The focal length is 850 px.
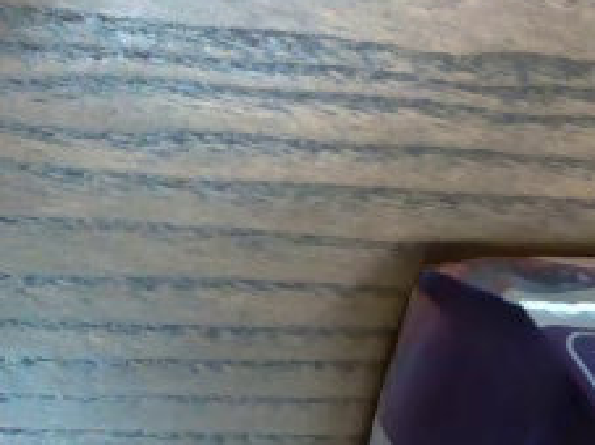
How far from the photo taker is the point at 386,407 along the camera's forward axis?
13.6 centimetres

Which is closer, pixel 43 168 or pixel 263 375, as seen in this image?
pixel 43 168

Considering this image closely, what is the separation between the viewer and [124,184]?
0.114 metres

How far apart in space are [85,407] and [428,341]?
0.052 meters

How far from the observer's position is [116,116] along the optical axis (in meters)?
0.111

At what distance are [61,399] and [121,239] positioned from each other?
0.027 m

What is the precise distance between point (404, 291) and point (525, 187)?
2.4 centimetres

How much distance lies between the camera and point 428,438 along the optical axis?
0.120 meters

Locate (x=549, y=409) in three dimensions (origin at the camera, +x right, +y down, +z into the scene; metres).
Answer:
(0.029, 0.022, 0.099)

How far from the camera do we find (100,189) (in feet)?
0.373

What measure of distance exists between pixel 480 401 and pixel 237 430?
0.140 feet

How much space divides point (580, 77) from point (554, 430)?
58 millimetres

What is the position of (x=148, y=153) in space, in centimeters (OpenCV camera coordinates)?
(-2.0, -0.9, 11.4)

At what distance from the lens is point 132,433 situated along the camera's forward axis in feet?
0.420

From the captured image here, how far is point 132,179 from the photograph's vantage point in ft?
0.375

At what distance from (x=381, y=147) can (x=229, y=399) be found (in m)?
0.045

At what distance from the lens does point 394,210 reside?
12.9 cm

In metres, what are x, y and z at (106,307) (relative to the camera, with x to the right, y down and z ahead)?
(-0.027, 0.012, 0.120)

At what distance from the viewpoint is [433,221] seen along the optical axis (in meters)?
0.132
